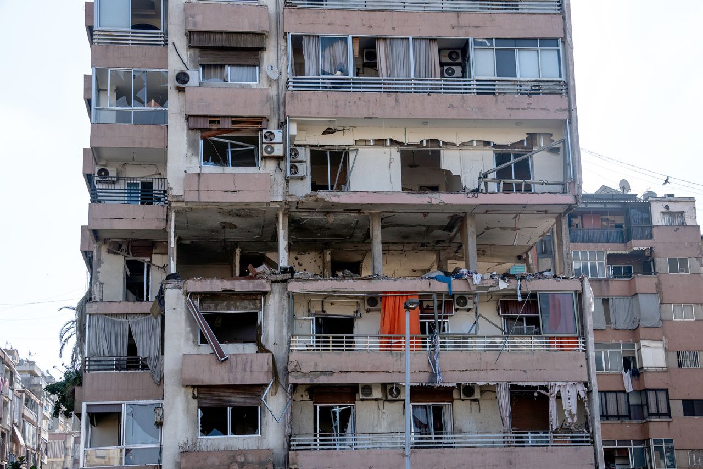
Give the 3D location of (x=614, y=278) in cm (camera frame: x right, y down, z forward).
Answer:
(1368, 229, 4925)

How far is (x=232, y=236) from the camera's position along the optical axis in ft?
110

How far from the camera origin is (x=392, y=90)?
31.1 m

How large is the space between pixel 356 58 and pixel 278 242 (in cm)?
716

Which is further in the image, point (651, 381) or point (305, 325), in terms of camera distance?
point (651, 381)

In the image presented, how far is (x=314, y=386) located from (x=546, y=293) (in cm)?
789

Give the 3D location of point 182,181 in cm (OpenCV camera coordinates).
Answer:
(-535, -169, 2995)

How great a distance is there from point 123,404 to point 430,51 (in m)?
15.2

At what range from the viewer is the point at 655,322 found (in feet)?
158

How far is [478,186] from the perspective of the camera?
3097 cm

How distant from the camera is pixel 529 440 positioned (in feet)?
95.0

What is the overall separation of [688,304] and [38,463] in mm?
53710

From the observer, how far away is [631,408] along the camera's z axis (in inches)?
1853

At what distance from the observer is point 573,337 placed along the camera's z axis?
1167 inches

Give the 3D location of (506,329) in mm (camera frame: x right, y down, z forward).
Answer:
(5049, 3085, 30906)

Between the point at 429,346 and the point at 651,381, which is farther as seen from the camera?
the point at 651,381

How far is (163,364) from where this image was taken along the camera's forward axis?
29734mm

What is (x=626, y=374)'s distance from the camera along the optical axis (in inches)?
1863

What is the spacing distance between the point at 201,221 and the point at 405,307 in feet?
32.9

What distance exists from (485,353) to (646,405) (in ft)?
69.9

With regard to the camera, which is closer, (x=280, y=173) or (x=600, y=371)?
(x=280, y=173)
